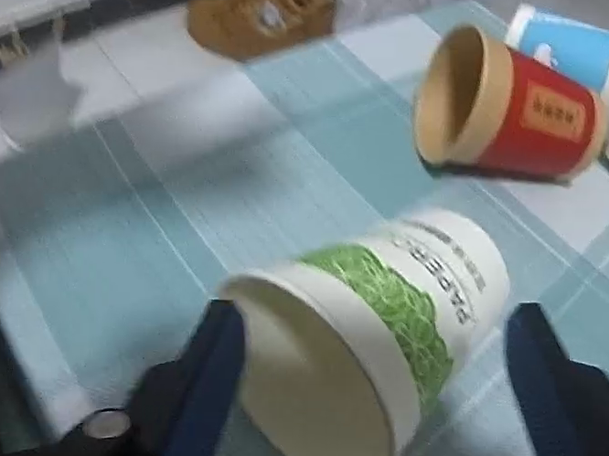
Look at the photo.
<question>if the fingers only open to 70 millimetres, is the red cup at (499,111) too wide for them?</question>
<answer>No.</answer>
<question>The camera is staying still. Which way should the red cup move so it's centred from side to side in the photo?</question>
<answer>Left.</answer>
